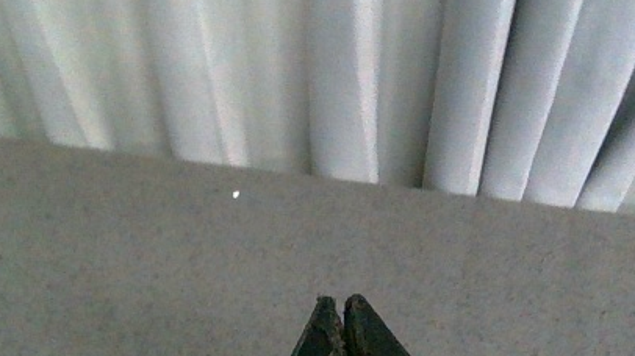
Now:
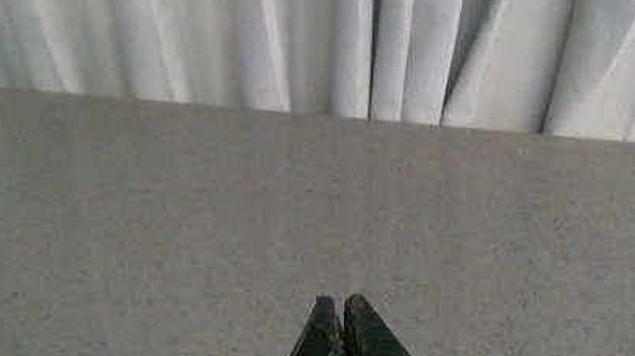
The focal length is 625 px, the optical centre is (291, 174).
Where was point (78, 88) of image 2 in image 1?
[106, 143]
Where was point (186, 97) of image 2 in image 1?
[243, 160]
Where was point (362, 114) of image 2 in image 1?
[471, 191]
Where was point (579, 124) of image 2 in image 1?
out of view
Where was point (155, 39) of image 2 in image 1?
[205, 91]
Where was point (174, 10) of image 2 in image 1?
[230, 54]
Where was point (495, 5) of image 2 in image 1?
out of view
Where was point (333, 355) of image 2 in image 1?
on the gripper
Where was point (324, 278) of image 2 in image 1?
out of view
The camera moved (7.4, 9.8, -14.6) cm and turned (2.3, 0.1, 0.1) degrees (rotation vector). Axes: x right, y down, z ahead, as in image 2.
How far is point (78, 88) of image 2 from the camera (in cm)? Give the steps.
Same point in image 1: (106, 143)
Lens distortion: small
Corrected for the turn = (106, 143) rotated by (-2.3, -0.1, -0.1) degrees = (105, 168)
Disparity in y = 168 − 88 = 80 px
Pixels from centre = 168 − 174 = -6 px
Depth = (focal length × move down − pixels from centre × move ahead) ÷ disparity = (625 × 9.8 − (-6) × (-14.6)) ÷ 80 = (6125 − 87.6) ÷ 80 = 6037.4 ÷ 80 = 75.5 cm
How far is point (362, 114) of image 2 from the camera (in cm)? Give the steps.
Same point in image 1: (471, 191)
Lens distortion: small
Corrected for the turn = (471, 191) rotated by (-2.3, -0.1, -0.1) degrees = (470, 216)
Disparity in x = 470 − 362 = 108 px
Pixels from centre = 470 − 291 = 179 px
Depth = (focal length × move right − pixels from centre × move ahead) ÷ disparity = (625 × 7.4 − 179 × (-14.6)) ÷ 108 = (4625 − (-2613.4)) ÷ 108 = 7238.4 ÷ 108 = 67.0 cm
